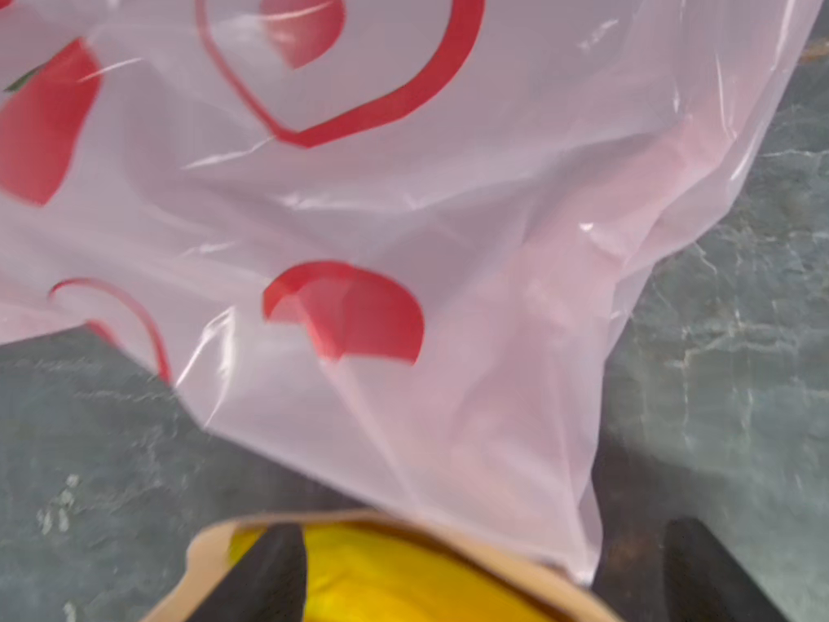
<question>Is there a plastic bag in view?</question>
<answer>Yes, a pinkish-white plastic bag with red shapes on it is in view.</answer>
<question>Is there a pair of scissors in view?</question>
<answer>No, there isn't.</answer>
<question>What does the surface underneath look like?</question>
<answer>It is a dark grey surface with pale, crack-like marks.</answer>
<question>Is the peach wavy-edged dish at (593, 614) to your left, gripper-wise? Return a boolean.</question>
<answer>False</answer>
